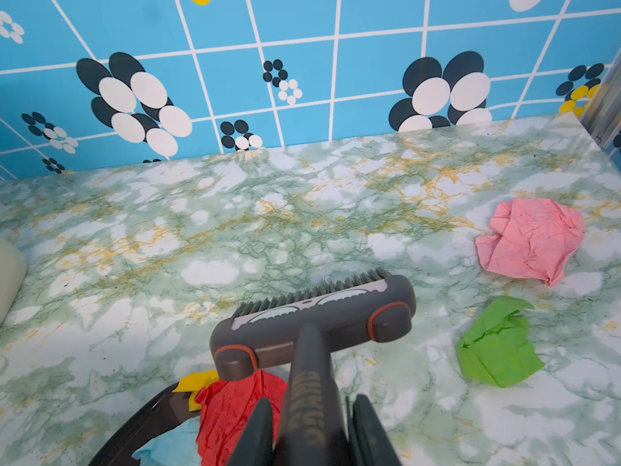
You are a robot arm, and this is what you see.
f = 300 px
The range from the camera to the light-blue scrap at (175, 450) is 0.070m.
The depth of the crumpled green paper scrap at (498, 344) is 0.287m.
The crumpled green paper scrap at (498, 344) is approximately 0.066m in width.
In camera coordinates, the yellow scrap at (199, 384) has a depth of 0.320m.
